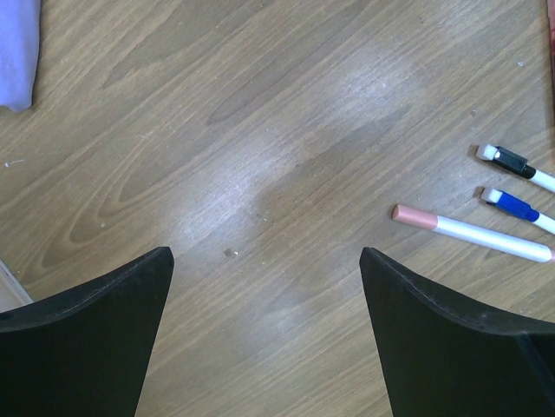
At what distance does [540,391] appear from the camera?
0.052 metres

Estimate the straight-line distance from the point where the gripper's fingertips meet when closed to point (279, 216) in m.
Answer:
0.120

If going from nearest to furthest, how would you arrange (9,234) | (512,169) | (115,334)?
(115,334) → (512,169) → (9,234)

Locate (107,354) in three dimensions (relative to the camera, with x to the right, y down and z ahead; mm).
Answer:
(-49, 40, 96)

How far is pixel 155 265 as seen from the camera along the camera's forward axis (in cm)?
13.1

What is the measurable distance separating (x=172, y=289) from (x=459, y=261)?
0.232 metres

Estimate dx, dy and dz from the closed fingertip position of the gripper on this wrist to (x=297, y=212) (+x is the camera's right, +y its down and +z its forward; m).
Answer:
(0.021, -0.019, 0.117)

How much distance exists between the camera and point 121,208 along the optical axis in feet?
0.907

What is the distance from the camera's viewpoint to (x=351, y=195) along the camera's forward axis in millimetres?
262

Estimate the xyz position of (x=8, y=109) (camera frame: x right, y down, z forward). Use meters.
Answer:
(-0.220, -0.083, 0.272)

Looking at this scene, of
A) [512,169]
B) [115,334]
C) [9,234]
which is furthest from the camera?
[9,234]

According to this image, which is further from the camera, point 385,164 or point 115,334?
point 385,164

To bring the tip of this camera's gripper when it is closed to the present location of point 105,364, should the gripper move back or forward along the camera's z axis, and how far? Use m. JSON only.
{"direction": "back", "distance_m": 0.055}

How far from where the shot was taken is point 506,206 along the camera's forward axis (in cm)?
24.2

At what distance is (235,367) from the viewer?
289 millimetres

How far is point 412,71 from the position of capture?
0.246 m

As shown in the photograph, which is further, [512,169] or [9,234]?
[9,234]

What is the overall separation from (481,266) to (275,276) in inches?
6.37

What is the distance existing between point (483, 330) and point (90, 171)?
11.45 inches

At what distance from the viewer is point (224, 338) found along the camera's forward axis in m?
0.286

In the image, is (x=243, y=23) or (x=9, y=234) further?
(x=9, y=234)

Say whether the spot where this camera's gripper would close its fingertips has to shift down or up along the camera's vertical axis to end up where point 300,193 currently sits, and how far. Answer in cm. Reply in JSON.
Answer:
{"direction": "up", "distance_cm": 3.4}

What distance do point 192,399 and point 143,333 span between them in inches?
8.50

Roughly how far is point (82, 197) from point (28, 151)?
0.058 metres

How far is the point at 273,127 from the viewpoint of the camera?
0.259 metres

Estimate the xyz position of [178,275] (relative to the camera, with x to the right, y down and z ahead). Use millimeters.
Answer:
(-84, 52, 281)

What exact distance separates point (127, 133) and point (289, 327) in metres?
0.204
